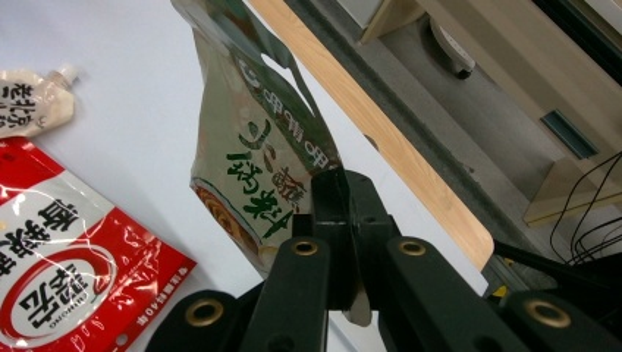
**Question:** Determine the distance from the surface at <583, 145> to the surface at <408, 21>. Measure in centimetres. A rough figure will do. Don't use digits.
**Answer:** one hundred seven centimetres

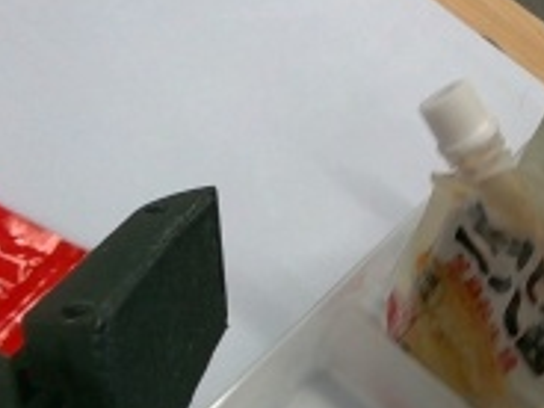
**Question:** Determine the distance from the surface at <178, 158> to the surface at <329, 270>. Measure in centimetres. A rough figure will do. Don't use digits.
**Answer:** ten centimetres

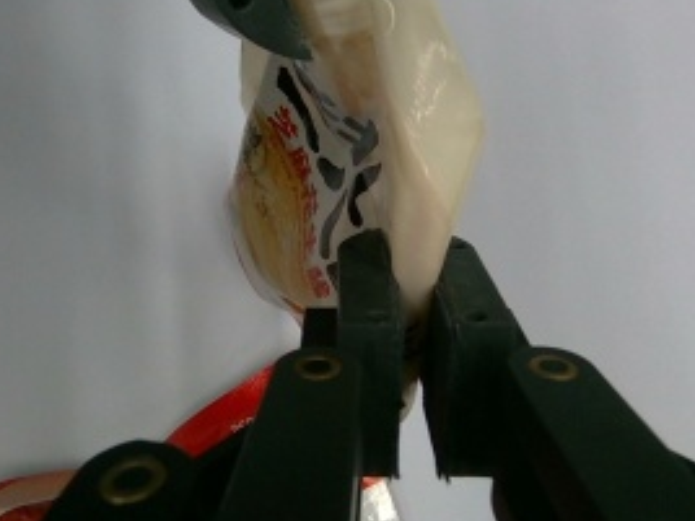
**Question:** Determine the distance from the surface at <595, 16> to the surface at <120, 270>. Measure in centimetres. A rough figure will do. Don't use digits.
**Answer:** twenty-seven centimetres

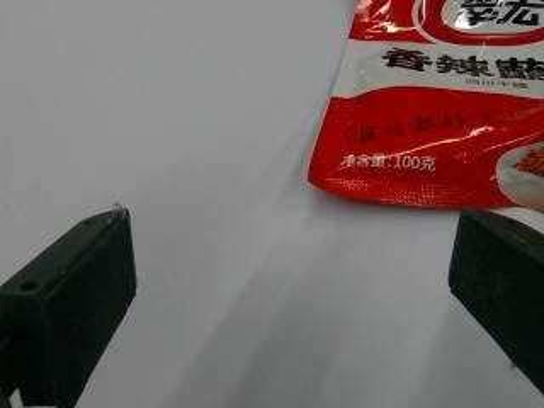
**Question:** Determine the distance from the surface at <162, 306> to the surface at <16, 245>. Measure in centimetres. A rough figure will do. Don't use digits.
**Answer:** eight centimetres

